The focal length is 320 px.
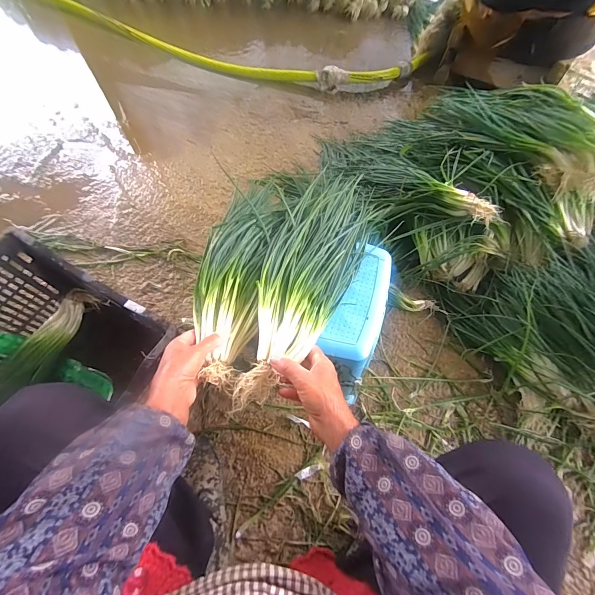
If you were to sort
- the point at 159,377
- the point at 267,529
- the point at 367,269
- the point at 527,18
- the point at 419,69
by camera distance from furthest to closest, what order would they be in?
the point at 419,69 → the point at 527,18 → the point at 267,529 → the point at 367,269 → the point at 159,377

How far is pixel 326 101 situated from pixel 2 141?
40.33 inches

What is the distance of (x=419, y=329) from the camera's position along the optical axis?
2.515ft

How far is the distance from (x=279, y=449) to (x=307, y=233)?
1.426 feet

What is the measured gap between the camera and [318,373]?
0.398m

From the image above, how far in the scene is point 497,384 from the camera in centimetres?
70.5

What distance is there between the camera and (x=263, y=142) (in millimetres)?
1019

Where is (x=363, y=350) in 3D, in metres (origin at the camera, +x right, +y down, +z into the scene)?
(0.098, 0.078, 0.479)

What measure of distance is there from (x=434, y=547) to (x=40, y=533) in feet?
1.030

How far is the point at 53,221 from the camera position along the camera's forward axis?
0.872m

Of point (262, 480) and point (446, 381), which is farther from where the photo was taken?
point (446, 381)

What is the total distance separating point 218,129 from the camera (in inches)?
40.62

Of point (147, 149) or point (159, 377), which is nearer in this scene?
point (159, 377)

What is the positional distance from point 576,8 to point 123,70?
54.32 inches

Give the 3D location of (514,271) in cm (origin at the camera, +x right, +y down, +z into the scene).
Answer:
(45.6, -5.4, 67.9)

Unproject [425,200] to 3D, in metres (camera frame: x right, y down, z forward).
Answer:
(0.286, -0.215, 0.719)

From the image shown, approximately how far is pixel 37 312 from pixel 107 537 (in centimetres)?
61.9

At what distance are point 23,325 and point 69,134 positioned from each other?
2.167ft

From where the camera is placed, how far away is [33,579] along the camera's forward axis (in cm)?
22.4

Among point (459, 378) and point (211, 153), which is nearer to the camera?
point (459, 378)

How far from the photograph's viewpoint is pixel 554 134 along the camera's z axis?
0.626 m

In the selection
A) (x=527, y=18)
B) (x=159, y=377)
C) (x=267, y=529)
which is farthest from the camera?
(x=527, y=18)

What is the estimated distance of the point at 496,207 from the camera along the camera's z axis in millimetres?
671
